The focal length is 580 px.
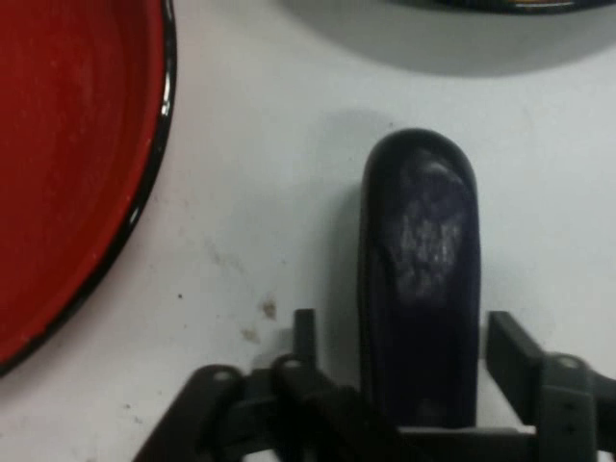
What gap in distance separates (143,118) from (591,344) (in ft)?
0.563

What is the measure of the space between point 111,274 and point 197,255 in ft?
0.107

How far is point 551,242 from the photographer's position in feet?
0.692

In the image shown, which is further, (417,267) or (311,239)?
(311,239)

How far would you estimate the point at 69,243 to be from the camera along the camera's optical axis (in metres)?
0.208

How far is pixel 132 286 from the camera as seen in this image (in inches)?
8.46

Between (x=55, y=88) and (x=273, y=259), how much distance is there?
103 mm

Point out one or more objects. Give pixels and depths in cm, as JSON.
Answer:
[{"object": "eggplant", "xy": [423, 241], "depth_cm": 16.9}]

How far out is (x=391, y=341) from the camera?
167 mm

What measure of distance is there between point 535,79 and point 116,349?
7.21 inches

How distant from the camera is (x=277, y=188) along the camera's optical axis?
217 millimetres

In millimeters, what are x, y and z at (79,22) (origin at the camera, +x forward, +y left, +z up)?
(221, 86, 78)

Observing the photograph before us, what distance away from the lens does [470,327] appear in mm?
167

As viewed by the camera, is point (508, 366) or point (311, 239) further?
point (311, 239)

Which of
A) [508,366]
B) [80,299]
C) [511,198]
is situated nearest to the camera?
[508,366]

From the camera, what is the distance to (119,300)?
0.214 m

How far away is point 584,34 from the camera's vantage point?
0.721 feet

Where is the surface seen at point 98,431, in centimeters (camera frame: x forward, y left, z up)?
(20.9, 7.5, -7.2)
